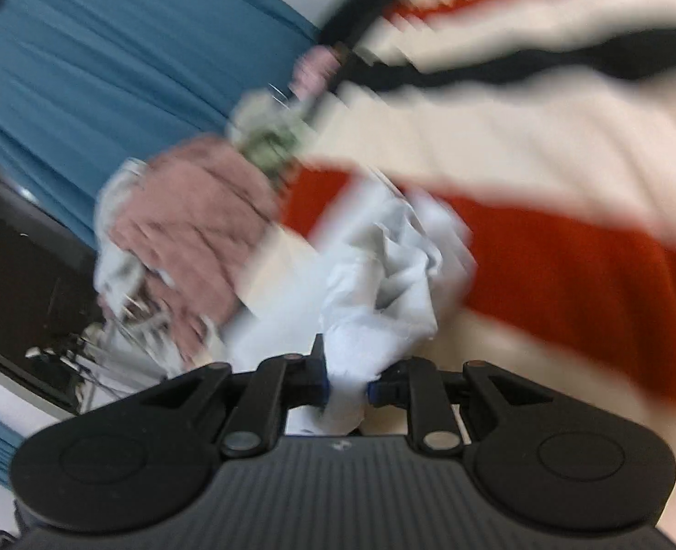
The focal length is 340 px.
- depth of the spot at (241, 180): 0.896 metres.
- range to the spot at (280, 251): 0.383 metres.
- viewer distance to the spot at (587, 296): 0.129 metres.
- lens-to-spot at (70, 393) distance: 1.334 metres.
- the spot at (277, 176) distance from viewpoint: 0.960 metres.
- farther one between the spot at (135, 88) and the spot at (562, 61): The spot at (135, 88).
